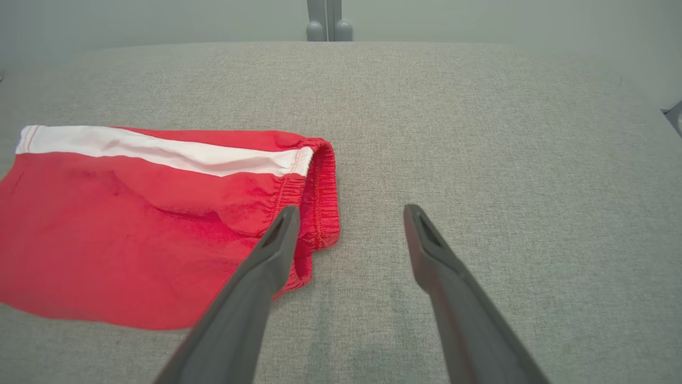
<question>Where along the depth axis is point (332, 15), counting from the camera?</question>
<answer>roughly 0.592m</answer>
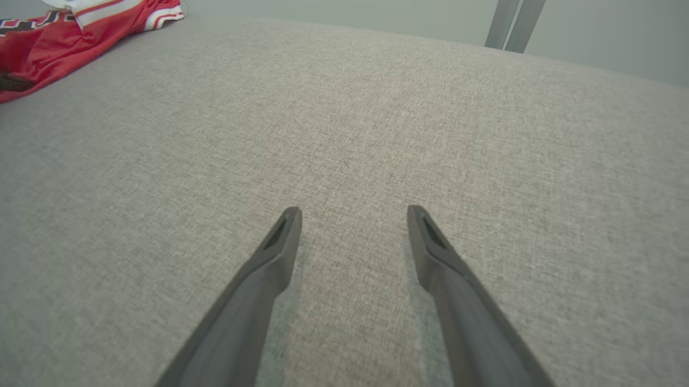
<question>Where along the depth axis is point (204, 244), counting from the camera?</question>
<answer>roughly 0.119m</answer>
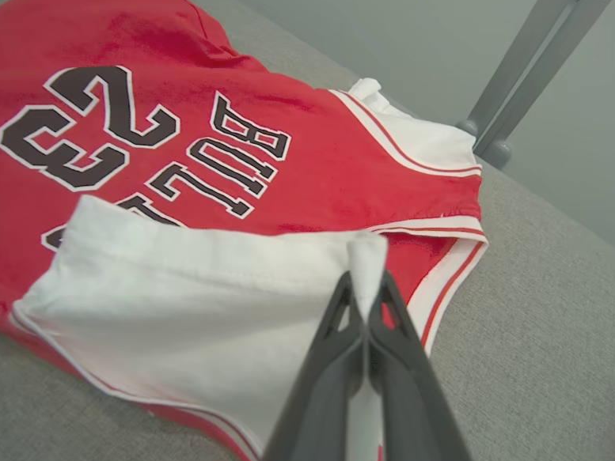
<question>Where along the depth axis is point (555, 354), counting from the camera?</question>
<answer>roughly 0.245m</answer>
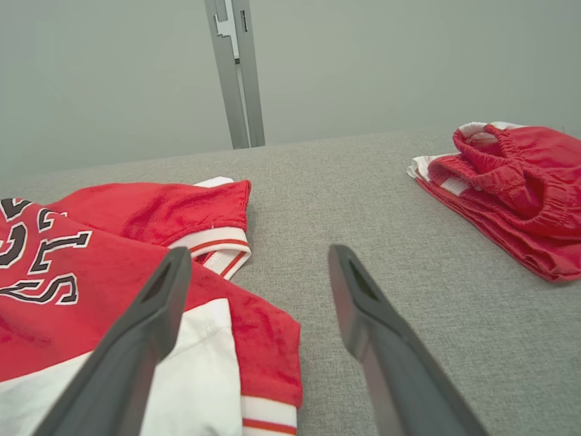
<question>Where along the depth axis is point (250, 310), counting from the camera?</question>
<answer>roughly 0.190m</answer>
